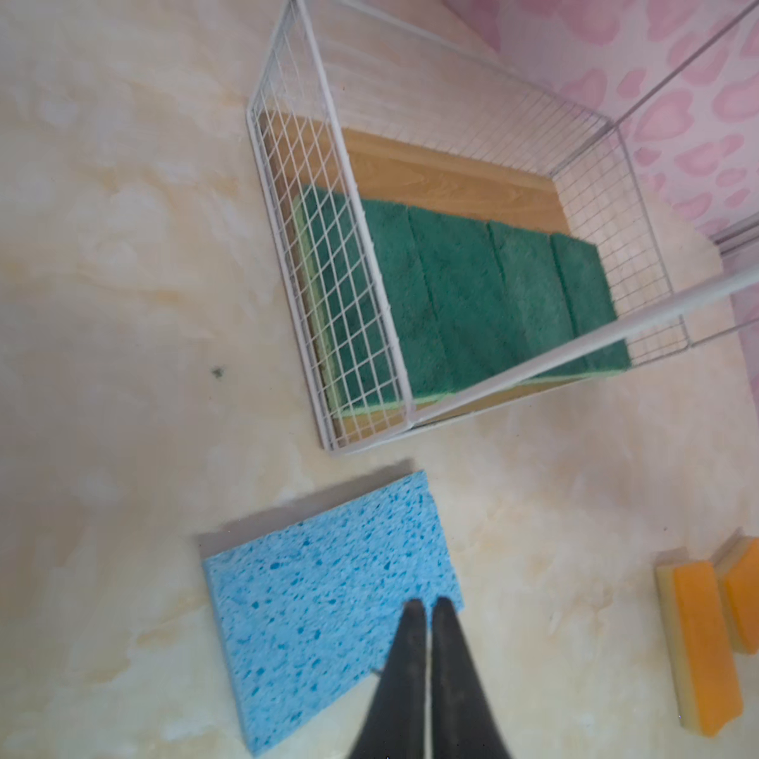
> Operator question: is the orange sponge at column 691, row 610 on the right of the gripper? (Y/N)
Y.
> What is the distance between the camera and the orange sponge at column 691, row 610? No need to be exact.
Around 36 cm.
> In which direction and by how much should the end effector translate sideways to align with the blue sponge at column 312, row 591? No need to be exact.
Left: 5 cm.
> How far forward along the gripper's axis does the blue sponge at column 312, row 591 sit relative to the gripper's fingertips? No need to be exact.
Around 7 cm.
